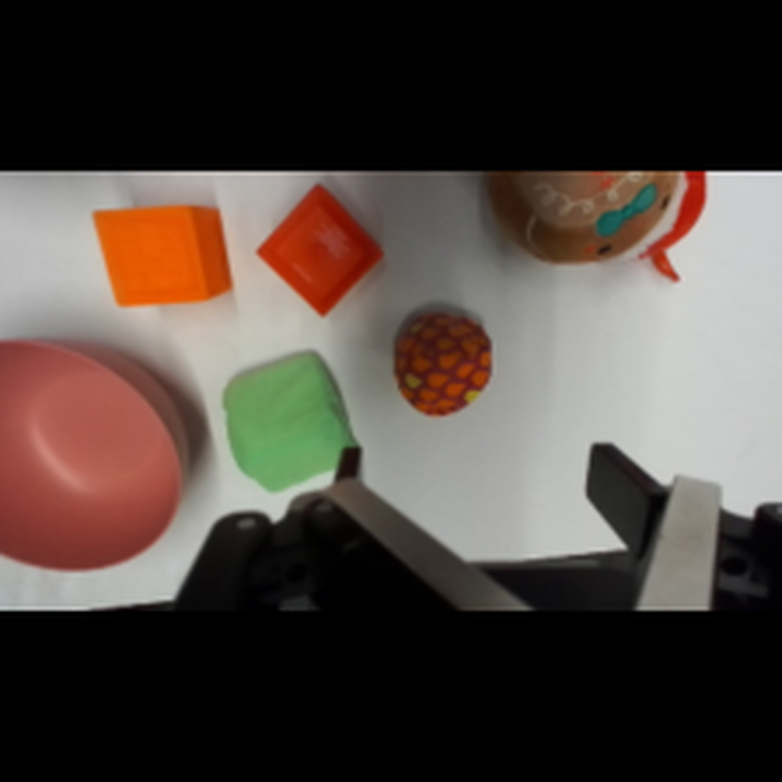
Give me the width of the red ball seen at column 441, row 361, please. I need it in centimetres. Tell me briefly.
Roughly 6.2cm.
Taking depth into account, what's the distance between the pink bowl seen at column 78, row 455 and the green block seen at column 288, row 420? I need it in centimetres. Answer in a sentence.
It's about 18.5cm.
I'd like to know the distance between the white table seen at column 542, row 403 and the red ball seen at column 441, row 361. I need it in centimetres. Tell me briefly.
Close to 12.1cm.
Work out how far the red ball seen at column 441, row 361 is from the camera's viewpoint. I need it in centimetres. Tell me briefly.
26.7cm from the camera.
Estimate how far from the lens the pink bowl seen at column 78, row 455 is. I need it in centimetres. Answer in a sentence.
It's about 33.9cm away.
